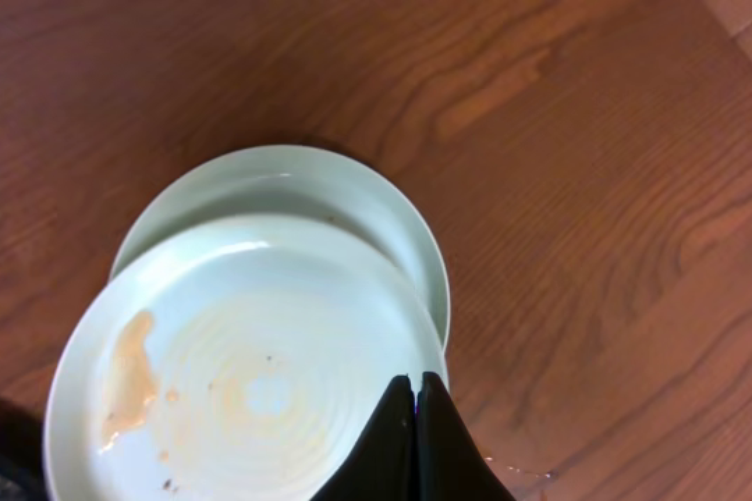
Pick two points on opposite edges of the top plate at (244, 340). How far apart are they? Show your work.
True size ≈ 18.9 cm
Edge pixels: (61, 358), (442, 358)
Size in pixels = 442 - 61 = 381 px
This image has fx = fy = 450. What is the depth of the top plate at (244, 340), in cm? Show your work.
Depth = focal length × true size / size in pixels = 450 × 18.9 / 381 = 22.3 cm
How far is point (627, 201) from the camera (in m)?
0.332
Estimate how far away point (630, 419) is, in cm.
29.7
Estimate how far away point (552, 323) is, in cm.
30.1
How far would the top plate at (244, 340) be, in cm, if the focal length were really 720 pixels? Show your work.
Depth = focal length × true size / size in pixels = 720 × 18.9 / 381 = 35.7 cm
